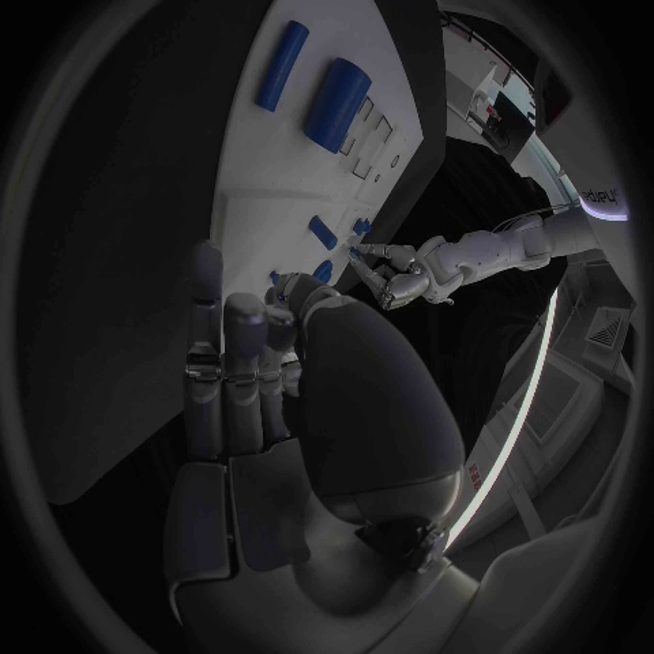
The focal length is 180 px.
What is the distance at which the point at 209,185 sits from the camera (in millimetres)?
100

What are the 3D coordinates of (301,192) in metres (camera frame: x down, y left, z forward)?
(-0.114, 0.021, 0.174)

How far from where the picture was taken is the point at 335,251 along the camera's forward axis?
1.150 feet

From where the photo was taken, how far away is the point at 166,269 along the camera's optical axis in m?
0.112

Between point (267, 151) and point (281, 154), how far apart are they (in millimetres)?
15

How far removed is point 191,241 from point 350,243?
330 mm

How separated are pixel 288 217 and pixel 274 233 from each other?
0.75 inches

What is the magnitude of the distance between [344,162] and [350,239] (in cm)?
19.3

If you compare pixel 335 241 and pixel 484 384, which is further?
pixel 484 384

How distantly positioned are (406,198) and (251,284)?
546mm

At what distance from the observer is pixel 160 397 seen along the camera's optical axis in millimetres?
191

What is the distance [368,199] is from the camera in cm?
29.0

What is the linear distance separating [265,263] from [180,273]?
8.7cm

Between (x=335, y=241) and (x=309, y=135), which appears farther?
(x=335, y=241)

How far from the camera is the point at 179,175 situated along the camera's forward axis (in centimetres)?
7.8

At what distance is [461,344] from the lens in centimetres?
77.1

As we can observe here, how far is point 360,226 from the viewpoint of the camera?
0.320m

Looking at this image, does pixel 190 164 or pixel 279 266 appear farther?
pixel 279 266

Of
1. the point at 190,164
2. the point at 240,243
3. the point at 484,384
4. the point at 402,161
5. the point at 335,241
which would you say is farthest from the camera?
the point at 484,384

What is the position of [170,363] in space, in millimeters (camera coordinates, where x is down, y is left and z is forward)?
(36, 185, 179)

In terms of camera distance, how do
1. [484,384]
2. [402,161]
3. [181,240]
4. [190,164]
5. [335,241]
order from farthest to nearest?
[484,384], [402,161], [335,241], [181,240], [190,164]

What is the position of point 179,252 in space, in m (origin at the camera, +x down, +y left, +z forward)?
(-0.047, 0.112, 0.114)

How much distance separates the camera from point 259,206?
13.1cm
